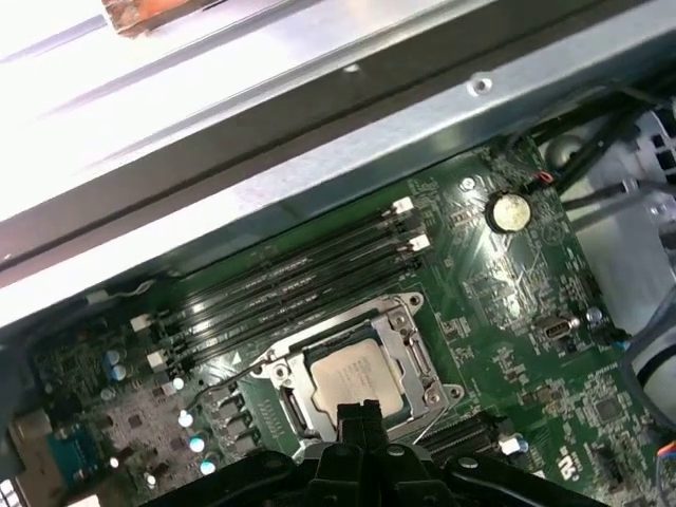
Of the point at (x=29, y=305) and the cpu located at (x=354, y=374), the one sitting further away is the cpu located at (x=354, y=374).
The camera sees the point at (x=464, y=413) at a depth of 9.1 inches.
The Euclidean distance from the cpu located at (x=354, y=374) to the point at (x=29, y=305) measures 6.5 inches.
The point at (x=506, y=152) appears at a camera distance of 8.9 inches.
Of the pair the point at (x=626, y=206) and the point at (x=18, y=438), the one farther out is the point at (x=626, y=206).
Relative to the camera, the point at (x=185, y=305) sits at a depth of 9.0 inches.
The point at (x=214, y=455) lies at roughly 9.2 inches from the camera.
